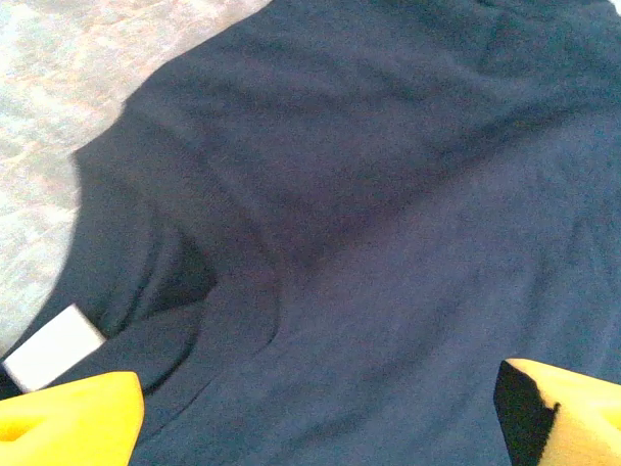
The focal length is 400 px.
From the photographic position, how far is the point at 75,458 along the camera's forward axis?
0.232 feet

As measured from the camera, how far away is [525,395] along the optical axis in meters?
0.08

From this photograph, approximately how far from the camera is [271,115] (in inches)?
6.35

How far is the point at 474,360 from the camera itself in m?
0.18

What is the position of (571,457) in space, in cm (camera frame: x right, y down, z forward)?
(4.4, 3.8, 6.7)

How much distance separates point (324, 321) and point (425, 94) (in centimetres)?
10.8

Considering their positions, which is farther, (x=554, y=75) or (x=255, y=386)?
(x=554, y=75)

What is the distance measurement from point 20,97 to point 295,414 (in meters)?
0.16

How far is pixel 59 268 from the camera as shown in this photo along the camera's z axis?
0.471ft

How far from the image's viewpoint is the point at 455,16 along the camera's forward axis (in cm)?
18.0

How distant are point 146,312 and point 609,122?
0.769 ft

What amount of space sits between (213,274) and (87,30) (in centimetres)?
10.1

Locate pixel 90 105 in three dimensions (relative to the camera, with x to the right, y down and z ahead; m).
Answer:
(-0.081, -0.047, 0.146)

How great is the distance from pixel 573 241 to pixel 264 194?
6.02 inches

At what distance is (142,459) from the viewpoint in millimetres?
150

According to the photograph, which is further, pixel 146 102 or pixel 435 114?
pixel 435 114

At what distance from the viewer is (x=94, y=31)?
0.15m

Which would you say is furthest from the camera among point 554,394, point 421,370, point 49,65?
point 421,370

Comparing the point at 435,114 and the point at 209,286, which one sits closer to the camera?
the point at 209,286

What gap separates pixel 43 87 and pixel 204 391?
127 millimetres

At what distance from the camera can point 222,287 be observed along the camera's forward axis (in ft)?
0.51

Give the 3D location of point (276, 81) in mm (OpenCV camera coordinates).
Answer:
(-14, -61, 162)

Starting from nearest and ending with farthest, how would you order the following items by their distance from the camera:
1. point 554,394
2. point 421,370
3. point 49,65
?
1. point 554,394
2. point 49,65
3. point 421,370
